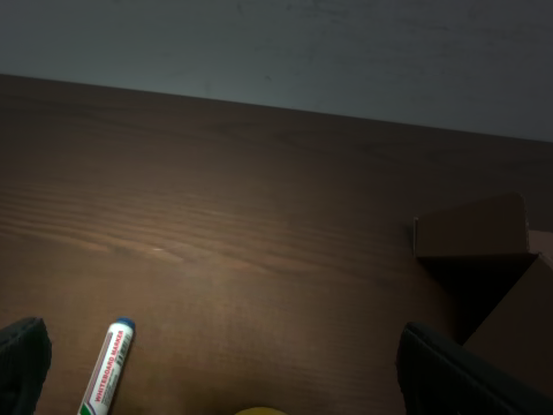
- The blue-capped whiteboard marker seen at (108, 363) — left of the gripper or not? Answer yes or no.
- yes
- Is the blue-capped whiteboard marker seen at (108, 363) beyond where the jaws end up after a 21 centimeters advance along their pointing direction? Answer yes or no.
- no
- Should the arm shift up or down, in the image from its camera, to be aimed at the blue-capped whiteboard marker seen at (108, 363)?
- down
